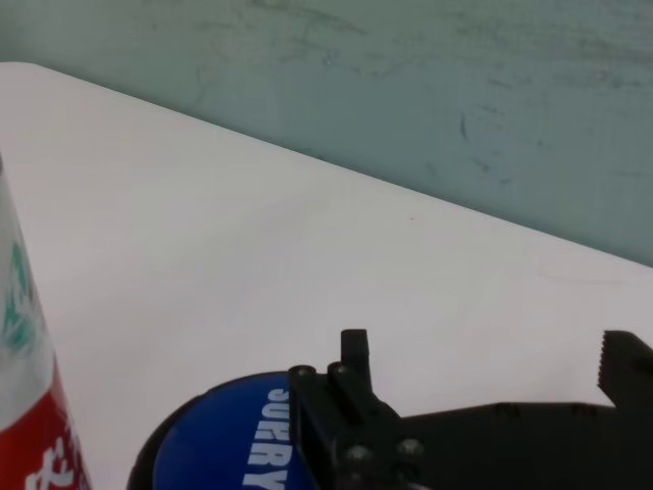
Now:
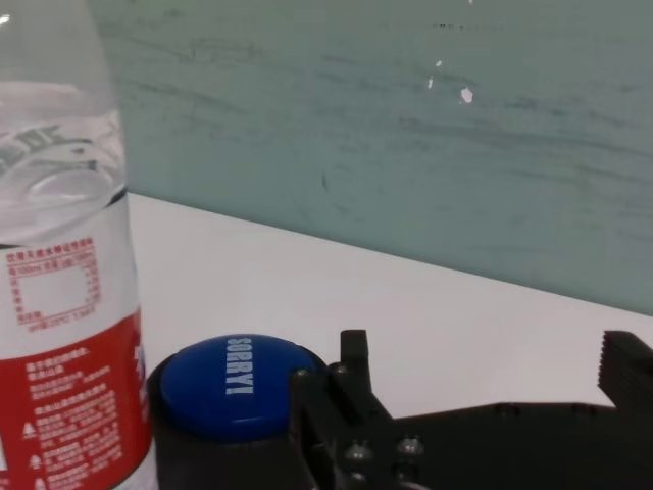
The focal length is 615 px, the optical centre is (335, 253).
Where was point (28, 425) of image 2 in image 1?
out of view
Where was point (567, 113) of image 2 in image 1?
out of view
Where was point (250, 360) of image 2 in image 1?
[291, 441]
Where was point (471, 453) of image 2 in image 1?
on the gripper
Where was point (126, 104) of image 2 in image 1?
[231, 24]
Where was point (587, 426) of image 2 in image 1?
on the gripper
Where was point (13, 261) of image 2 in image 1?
out of view
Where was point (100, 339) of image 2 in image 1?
out of view
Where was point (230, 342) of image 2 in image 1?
[270, 397]
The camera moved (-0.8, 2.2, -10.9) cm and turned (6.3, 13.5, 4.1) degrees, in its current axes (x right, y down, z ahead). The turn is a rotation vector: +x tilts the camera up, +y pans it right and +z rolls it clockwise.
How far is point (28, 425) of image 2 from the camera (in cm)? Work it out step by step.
Match in image 1: out of view, so can't triangulate
Estimated depth ≈ 16.9 cm
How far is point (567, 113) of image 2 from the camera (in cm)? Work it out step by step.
Match in image 1: out of view, so can't triangulate
Estimated depth ≈ 38.3 cm
